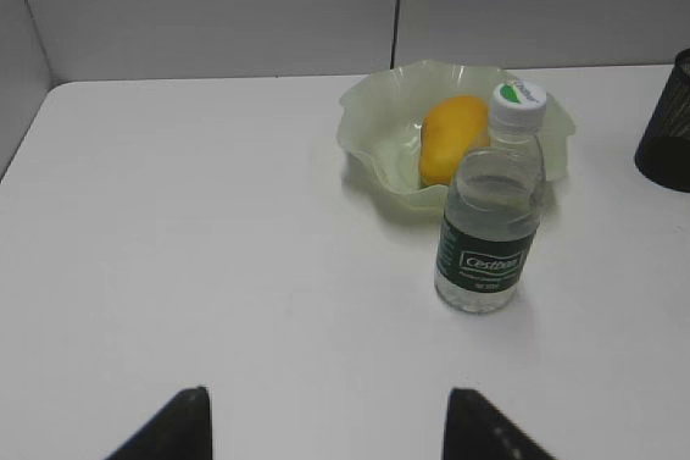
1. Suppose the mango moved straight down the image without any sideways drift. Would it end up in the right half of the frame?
Yes
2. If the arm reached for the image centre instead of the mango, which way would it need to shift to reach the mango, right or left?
Right
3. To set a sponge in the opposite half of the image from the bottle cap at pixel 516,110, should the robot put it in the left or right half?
Left
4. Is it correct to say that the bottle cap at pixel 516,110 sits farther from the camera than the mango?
No
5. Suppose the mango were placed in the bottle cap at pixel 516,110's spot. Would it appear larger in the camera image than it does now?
Yes
